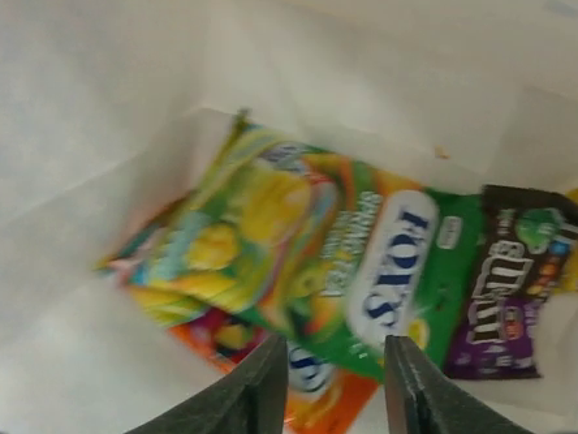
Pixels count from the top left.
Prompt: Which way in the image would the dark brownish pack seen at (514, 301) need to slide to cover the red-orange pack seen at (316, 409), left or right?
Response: left

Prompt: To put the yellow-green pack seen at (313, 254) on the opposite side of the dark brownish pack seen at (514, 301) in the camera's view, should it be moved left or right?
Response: right

